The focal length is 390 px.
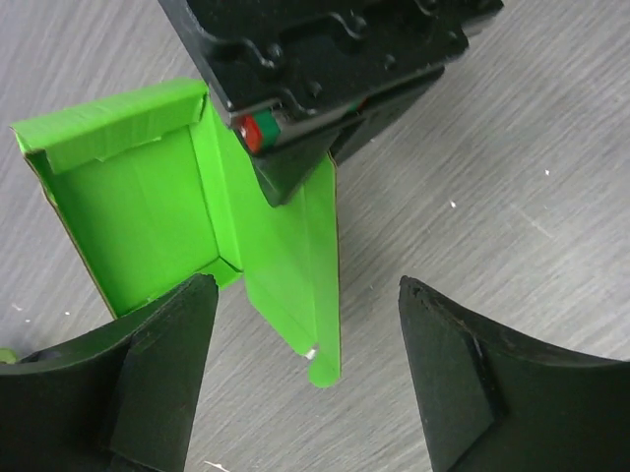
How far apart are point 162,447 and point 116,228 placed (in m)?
0.136

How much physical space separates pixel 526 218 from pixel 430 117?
0.249 feet

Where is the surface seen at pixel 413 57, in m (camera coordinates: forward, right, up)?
(0.087, 0.022, 0.041)

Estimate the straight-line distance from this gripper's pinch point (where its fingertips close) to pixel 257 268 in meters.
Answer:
0.094

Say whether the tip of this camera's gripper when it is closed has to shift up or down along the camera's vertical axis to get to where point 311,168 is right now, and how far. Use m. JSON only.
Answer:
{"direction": "up", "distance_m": 0.040}

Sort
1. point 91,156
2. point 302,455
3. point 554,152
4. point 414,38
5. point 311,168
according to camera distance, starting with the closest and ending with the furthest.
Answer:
point 414,38
point 311,168
point 91,156
point 554,152
point 302,455

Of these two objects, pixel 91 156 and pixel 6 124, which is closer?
pixel 91 156

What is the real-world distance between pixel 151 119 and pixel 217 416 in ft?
0.756

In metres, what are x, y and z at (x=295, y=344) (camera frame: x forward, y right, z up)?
(0.232, -0.012, -0.064)

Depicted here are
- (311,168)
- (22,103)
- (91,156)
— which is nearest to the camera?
(311,168)

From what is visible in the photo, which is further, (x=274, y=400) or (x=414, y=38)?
(x=274, y=400)

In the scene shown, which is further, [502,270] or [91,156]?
[502,270]

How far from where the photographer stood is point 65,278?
0.335 metres

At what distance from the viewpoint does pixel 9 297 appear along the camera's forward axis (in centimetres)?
36.5

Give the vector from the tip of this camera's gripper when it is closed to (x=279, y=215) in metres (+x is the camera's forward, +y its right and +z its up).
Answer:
(0.034, -0.014, 0.029)

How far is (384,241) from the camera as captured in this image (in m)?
0.235

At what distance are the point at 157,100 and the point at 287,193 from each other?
8.1cm

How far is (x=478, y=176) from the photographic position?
21.2 centimetres

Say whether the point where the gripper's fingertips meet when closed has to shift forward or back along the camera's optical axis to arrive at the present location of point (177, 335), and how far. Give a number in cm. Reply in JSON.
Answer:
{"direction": "back", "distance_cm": 4.3}

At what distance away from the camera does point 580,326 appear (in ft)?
0.674

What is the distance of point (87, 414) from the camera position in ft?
0.208

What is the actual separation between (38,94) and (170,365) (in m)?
0.323

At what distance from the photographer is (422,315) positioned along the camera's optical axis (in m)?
0.118

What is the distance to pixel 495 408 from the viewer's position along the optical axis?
7.2 cm

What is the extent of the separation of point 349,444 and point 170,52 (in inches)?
11.74

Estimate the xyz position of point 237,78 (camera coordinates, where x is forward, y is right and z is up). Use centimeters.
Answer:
(7.3, -1.5, 3.0)

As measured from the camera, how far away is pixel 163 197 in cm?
21.3
